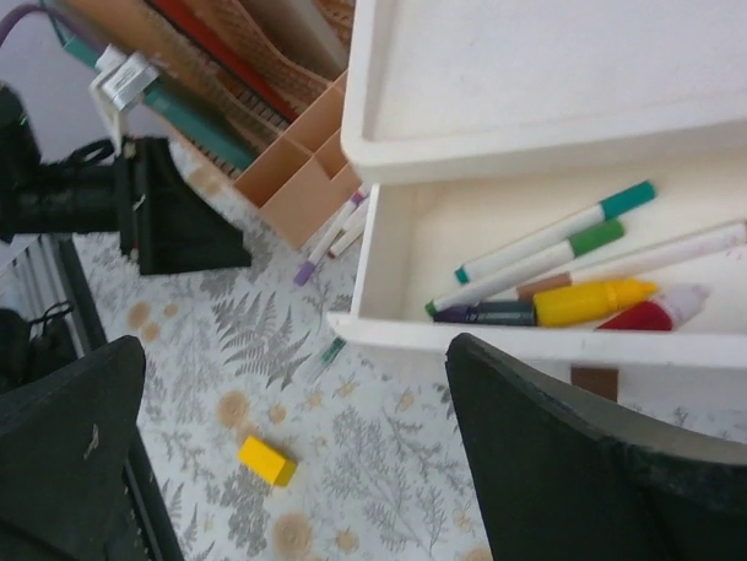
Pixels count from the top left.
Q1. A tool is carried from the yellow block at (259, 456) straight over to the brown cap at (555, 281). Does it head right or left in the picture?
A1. right

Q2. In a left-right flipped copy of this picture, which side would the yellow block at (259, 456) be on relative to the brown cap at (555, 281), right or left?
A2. right

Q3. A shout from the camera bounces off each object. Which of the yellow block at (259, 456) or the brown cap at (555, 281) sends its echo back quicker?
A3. the brown cap

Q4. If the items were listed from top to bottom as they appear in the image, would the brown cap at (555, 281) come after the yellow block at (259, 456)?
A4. no

